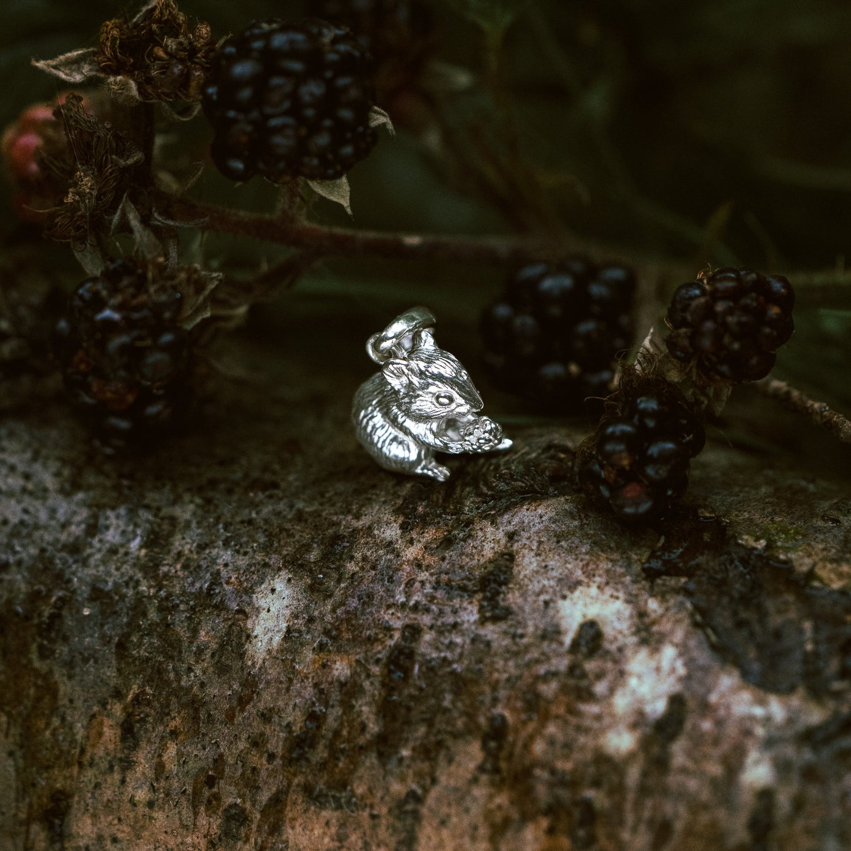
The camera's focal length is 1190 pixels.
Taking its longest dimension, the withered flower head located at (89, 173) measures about 1.6 centimetres.
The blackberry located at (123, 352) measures 2.0 centimetres across.
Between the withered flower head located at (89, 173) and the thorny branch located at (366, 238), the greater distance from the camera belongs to the thorny branch.
